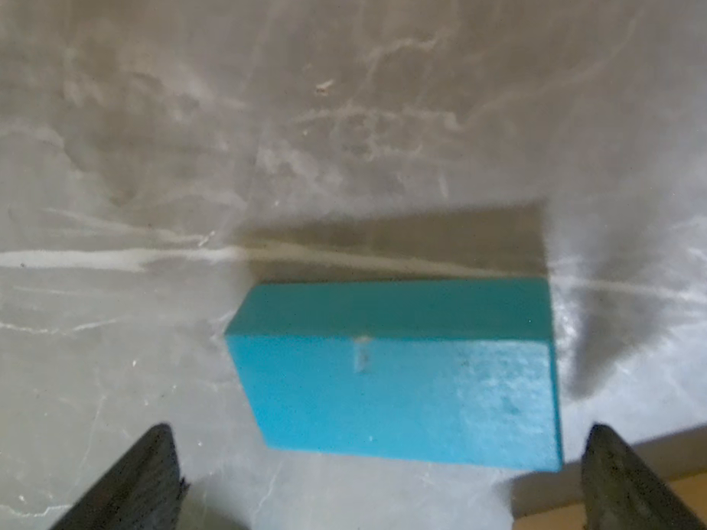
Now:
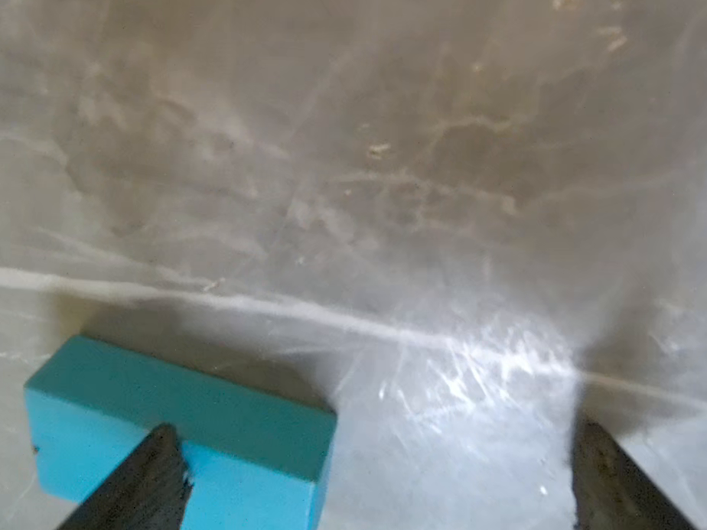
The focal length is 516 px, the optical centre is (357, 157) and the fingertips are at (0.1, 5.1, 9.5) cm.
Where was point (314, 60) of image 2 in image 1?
[252, 10]
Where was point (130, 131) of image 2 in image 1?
[110, 107]
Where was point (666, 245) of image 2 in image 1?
[605, 137]
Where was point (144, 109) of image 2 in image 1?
[118, 84]
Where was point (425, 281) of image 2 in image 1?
[389, 208]
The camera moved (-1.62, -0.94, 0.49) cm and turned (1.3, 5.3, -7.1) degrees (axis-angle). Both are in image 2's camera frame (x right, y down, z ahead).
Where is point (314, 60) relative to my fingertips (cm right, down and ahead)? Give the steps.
Same point in image 1: (252, 10)
Lens distortion: small
Corrected for the turn = (252, 10) rotated by (-1.3, -5.3, 7.1) degrees = (221, 5)
Disparity in x = 221 - 314 = -93 px
Pixels from centre = 221 - 357 = -136 px
Depth = (focal length * move right - pixels from centre * move ahead) / disparity = (516 * (-1.62) - (-136) * 0.49) / (-93) = (-835.92 - (-66.64)) / (-93) = -769.28 / (-93) = 8.3 cm
Right of the camera = (x - centre x) * depth / focal length = (314 - 357) * 8.3 / 516 = -0.7 cm
Down from the camera = (y - centre y) * depth / focal length = (60 - 157) * 8.3 / 516 = -1.6 cm
From the fingertips = (right, down, depth) - fingertips = (-0.7, -1.6, 8.3) - (0.1, 5.1, 9.5) = (-0.8, -6.7, -1.2) cm
Between the fingers? no
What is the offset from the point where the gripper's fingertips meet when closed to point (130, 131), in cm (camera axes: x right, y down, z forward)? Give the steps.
Same point in image 1: (110, 107)
Lens distortion: small
Corrected for the turn = (110, 107) rotated by (-1.3, -5.3, 7.1) degrees = (57, 82)
Disparity in x = 57 - 130 = -73 px
Pixels from centre = 57 - 357 = -300 px
Depth = (focal length * move right - pixels from centre * move ahead) / disparity = (516 * (-1.62) - (-300) * 0.49) / (-73) = (-835.92 - (-147)) / (-73) = -688.92 / (-73) = 9.4 cm
Right of the camera = (x - centre x) * depth / focal length = (130 - 357) * 9.4 / 516 = -4.1 cm
Down from the camera = (y - centre y) * depth / focal length = (131 - 157) * 9.4 / 516 = -0.5 cm
From the fingertips = (right, down, depth) - fingertips = (-4.1, -0.5, 9.4) - (0.1, 5.1, 9.5) = (-4.2, -5.6, -0.1) cm
Between the fingers? no
